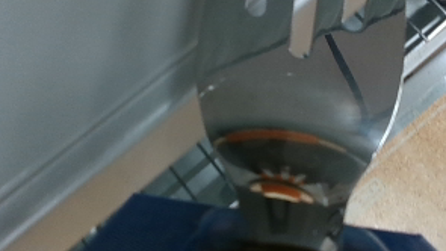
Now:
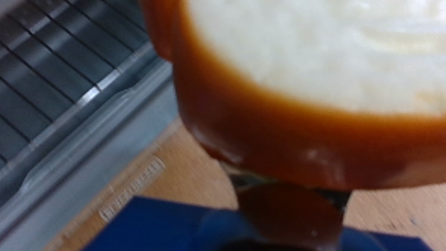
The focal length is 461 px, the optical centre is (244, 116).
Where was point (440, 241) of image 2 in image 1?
out of view
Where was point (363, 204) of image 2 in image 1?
out of view
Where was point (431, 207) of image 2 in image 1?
out of view
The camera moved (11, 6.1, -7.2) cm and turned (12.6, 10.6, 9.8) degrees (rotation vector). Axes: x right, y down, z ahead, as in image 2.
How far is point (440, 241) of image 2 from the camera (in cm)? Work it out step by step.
In image 1: out of view, so can't triangulate
Depth ≈ 42.8 cm
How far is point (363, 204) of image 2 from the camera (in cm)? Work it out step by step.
In image 1: out of view, so can't triangulate
Depth ≈ 43.2 cm
